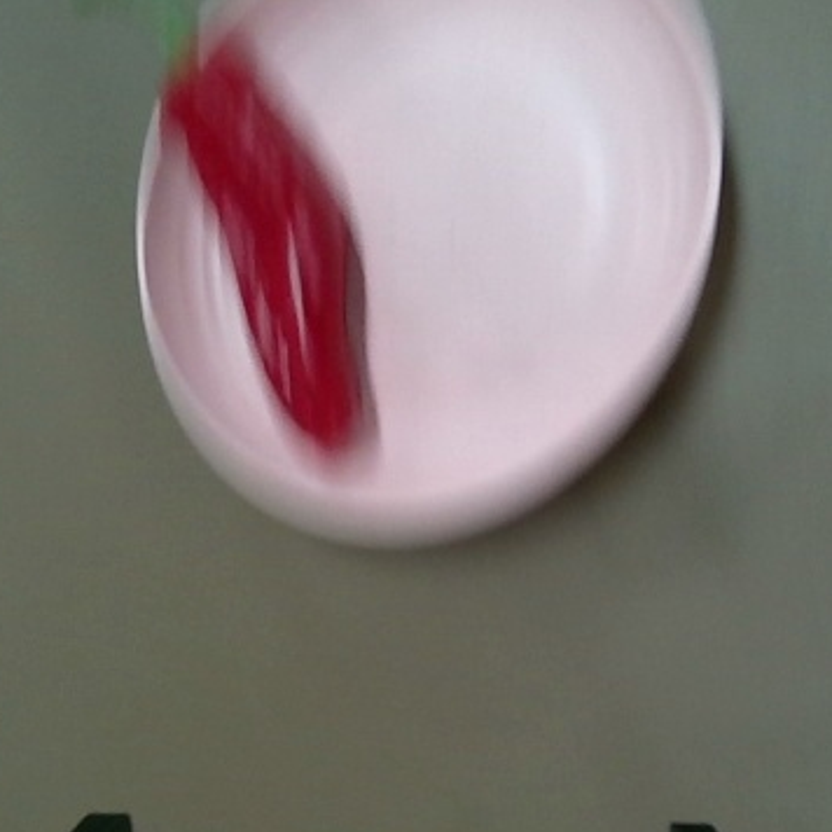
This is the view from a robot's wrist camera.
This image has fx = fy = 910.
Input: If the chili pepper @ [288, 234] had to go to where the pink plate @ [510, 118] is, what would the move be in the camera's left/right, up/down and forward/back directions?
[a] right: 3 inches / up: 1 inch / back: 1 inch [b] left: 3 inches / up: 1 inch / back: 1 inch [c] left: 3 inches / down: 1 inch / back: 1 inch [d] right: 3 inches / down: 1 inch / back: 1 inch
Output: [a] right: 3 inches / up: 1 inch / back: 1 inch
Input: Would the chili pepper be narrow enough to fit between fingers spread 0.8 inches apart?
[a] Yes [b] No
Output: [b] No
